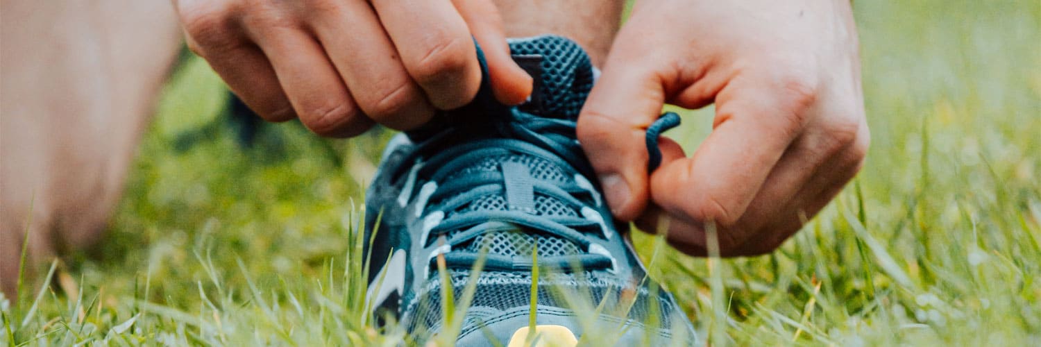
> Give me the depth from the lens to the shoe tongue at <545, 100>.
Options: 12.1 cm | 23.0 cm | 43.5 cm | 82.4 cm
43.5 cm
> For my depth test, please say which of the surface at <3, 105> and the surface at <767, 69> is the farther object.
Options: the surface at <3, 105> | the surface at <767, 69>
the surface at <3, 105>
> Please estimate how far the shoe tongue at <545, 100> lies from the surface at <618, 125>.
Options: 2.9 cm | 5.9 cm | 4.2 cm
4.2 cm
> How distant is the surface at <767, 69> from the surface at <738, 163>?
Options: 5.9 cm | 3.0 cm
3.0 cm
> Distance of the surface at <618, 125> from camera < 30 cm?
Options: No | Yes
No
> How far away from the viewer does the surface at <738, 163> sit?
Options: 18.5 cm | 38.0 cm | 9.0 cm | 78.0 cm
38.0 cm
